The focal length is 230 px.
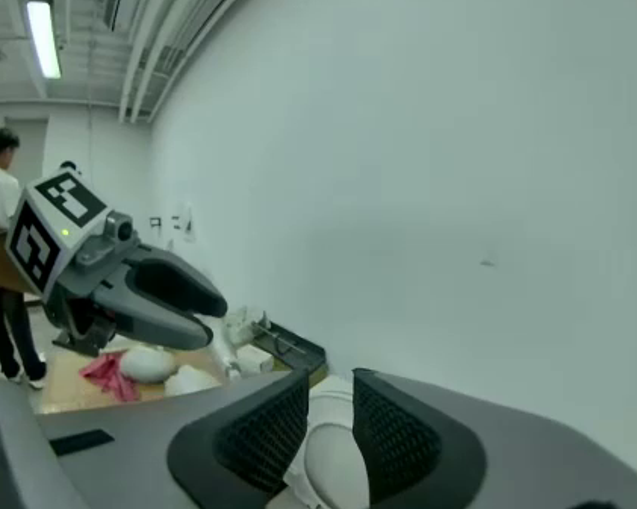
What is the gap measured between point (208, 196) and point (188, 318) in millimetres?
1233

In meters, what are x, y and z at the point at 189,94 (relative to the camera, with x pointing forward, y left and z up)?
(1.450, 1.026, 1.239)

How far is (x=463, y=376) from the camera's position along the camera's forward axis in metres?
0.426

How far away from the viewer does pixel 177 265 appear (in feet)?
0.700

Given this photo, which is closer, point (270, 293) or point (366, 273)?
point (366, 273)

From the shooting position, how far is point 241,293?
103.3cm

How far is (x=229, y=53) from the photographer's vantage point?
3.324 ft

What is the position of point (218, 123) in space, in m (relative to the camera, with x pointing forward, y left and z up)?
(1.088, 0.548, 0.703)

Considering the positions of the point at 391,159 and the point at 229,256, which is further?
the point at 229,256

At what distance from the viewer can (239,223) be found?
3.235 ft

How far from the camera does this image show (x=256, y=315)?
88.3 cm

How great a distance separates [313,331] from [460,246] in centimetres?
51.3

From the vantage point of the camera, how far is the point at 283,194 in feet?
2.512

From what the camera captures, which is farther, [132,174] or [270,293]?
[132,174]

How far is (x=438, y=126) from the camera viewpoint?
416 mm

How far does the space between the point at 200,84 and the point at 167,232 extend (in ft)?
4.376

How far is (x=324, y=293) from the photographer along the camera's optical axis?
0.684 metres

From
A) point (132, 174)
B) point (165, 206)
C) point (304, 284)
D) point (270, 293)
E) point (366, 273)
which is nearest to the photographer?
point (366, 273)

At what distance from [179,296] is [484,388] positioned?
1.960ft

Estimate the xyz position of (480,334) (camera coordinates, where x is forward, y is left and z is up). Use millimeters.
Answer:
(402, -338, -170)

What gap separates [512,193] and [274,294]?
788 mm

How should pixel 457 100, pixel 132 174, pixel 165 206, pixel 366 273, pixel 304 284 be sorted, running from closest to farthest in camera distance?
pixel 457 100 < pixel 366 273 < pixel 304 284 < pixel 165 206 < pixel 132 174

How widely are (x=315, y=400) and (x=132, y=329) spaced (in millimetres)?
368
